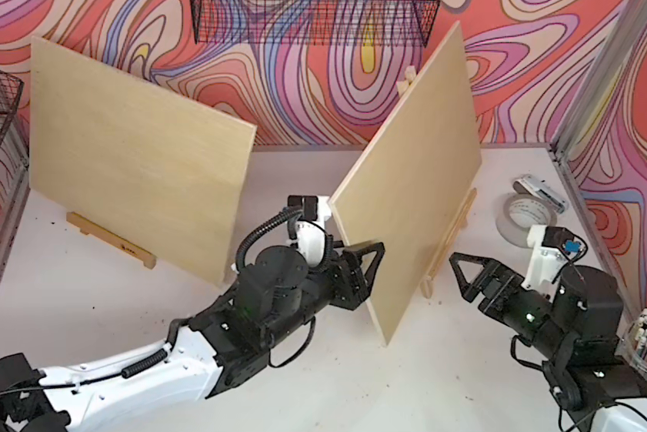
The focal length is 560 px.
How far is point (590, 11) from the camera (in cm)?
101.9
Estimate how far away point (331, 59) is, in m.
1.101
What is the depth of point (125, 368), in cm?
50.1
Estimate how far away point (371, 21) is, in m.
1.035
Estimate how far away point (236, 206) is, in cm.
87.2
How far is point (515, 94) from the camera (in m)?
1.172
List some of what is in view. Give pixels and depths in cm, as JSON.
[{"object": "small silver metal object", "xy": [538, 188], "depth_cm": 112.2}]
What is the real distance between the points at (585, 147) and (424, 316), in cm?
54.9
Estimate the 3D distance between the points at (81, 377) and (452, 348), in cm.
66.2
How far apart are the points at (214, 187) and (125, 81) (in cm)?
21.4
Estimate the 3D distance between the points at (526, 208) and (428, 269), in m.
0.310
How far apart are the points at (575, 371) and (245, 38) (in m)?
0.776
